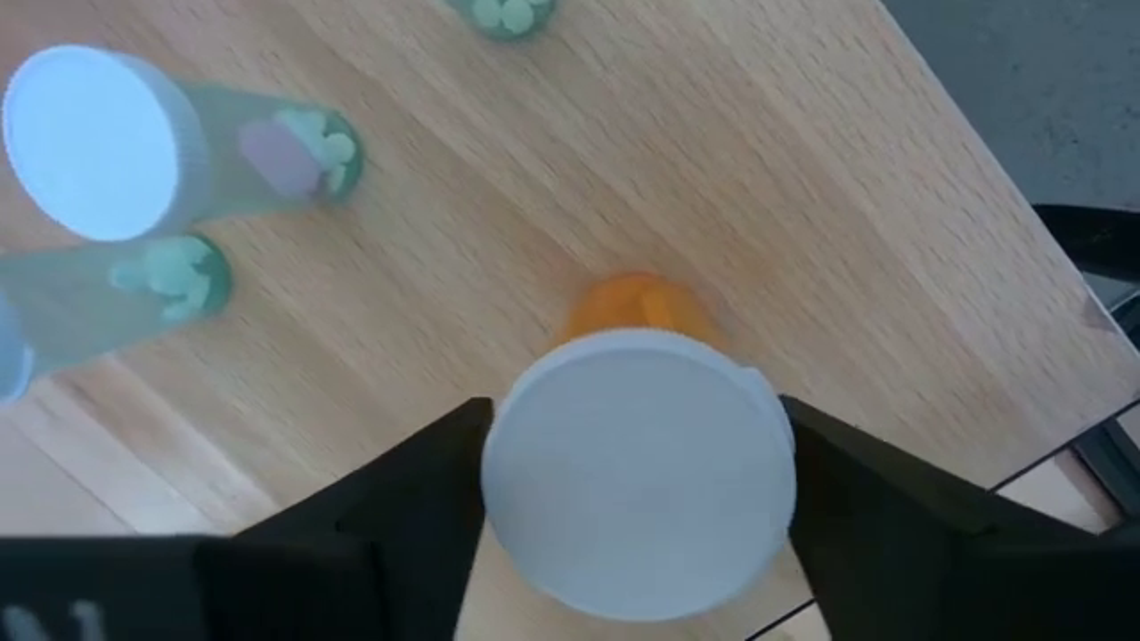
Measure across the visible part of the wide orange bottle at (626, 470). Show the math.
Physical span ≈ 4.6 cm
Opposite edges: (515, 566), (748, 367)
Span in pixels = √((748 - 515)² + (566 - 367)²) = 306 px
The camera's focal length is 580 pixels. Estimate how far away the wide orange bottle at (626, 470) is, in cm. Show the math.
Depth = focal length × physical span / span in pixels = 580 × 4.6 / 306 = 8.7 cm
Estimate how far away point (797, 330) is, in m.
0.142
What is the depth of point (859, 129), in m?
0.127
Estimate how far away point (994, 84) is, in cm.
94.1
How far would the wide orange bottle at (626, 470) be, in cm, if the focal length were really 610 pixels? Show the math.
Depth = focal length × physical span / span in pixels = 610 × 4.6 / 306 = 9.2 cm
